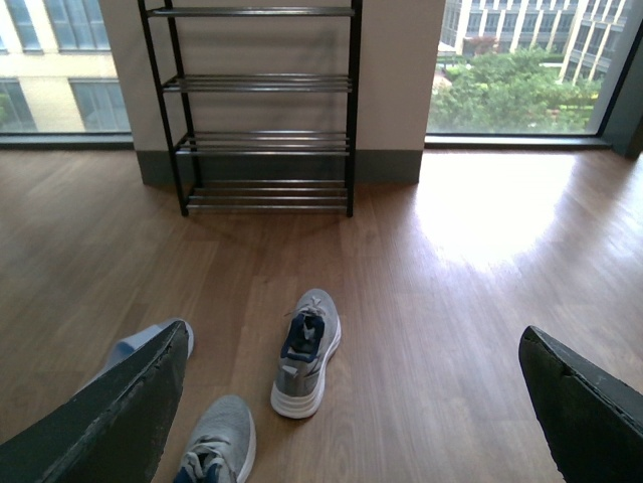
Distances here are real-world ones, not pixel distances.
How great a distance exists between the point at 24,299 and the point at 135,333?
0.304 m

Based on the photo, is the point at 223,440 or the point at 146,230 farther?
the point at 146,230

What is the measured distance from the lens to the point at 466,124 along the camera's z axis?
1731 mm

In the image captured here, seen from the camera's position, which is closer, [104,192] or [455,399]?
[455,399]

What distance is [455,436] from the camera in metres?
0.628

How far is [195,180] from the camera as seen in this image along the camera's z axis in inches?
53.45

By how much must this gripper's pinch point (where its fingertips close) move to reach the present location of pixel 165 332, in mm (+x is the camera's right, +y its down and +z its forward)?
(-44, -2, -7)

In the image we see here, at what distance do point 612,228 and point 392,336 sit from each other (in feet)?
2.707

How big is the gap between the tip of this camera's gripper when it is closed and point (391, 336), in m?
0.721

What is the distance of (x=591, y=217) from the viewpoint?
3.954 ft

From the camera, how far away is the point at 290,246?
1065mm

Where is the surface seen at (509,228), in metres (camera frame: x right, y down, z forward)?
(0.541, -0.050, 1.145)

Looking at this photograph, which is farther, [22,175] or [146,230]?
[22,175]

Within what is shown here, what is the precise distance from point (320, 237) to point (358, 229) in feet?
0.369

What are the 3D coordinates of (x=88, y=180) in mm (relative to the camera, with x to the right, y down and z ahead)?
(-827, -233, 1412)

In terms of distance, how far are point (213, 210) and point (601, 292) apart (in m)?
1.046

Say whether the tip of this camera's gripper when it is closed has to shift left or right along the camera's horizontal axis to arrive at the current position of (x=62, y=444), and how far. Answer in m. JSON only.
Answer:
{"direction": "left", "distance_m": 0.048}

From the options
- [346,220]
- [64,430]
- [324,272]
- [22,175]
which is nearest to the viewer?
[64,430]

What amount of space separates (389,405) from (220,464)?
29.8 cm

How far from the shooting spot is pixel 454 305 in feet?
2.846

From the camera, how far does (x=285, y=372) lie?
0.608 m

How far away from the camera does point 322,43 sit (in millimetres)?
1088

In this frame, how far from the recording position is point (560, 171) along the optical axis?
150.7 cm

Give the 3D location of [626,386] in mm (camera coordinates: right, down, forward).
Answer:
(59, 27, 77)

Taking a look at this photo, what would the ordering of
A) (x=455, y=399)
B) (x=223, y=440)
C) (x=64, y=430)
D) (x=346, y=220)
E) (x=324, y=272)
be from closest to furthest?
(x=64, y=430) < (x=223, y=440) < (x=455, y=399) < (x=324, y=272) < (x=346, y=220)

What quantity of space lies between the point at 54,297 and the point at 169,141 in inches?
19.10

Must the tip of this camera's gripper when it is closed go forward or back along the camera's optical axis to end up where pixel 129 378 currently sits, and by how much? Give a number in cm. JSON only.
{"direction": "back", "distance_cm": 2.4}
